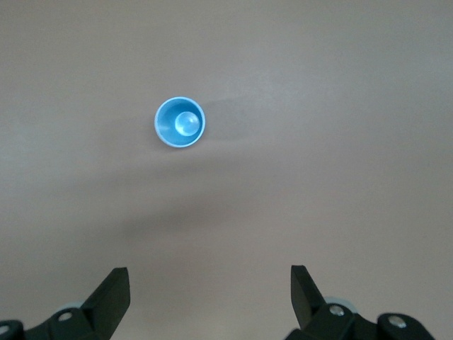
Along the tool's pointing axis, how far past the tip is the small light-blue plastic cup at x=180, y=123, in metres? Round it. approx. 0.39 metres
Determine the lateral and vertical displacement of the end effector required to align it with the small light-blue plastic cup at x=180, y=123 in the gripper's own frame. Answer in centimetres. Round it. 8 centimetres left, 11 centimetres up
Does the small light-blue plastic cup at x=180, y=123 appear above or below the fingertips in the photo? above
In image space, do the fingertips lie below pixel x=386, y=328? no
